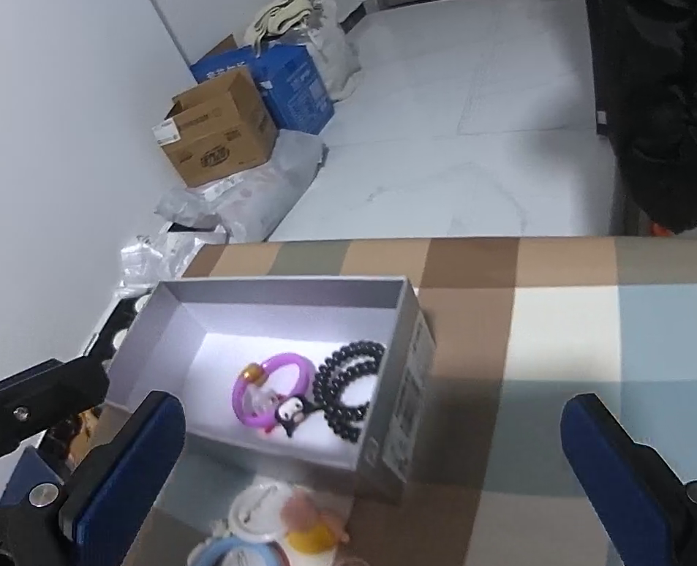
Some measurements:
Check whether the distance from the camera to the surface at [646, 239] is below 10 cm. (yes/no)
No
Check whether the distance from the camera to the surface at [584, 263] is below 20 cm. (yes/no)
No
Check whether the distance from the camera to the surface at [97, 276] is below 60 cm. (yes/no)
No
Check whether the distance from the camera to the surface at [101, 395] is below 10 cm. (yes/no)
No
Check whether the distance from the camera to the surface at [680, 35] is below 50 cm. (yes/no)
Yes
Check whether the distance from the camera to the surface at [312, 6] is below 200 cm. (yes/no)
Yes
